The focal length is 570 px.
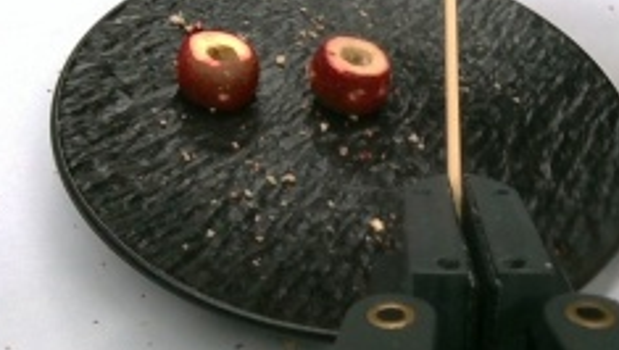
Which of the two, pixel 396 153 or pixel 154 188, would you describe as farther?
pixel 396 153

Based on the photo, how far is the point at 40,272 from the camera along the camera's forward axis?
0.589 ft

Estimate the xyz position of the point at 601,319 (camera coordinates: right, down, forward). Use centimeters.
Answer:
(3.6, 1.8, 6.6)

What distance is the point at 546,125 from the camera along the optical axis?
0.710 ft

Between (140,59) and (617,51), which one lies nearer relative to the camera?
(140,59)

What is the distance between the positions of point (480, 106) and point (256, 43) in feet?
0.319

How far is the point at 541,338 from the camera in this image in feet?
0.220

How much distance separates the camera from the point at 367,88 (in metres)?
0.210

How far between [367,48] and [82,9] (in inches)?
5.41

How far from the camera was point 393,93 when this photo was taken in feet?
0.764

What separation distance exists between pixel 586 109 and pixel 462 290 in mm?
173

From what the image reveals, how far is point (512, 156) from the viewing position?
0.208 metres

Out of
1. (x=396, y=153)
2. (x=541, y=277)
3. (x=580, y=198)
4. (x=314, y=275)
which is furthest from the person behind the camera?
(x=396, y=153)

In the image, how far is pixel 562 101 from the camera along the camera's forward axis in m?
0.223

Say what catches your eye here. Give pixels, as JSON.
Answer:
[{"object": "skewer", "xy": [451, 22]}]

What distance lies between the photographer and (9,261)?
7.15 inches

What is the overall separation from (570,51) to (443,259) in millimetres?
198

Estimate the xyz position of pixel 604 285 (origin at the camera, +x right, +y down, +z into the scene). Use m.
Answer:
(0.100, 0.038, 0.181)
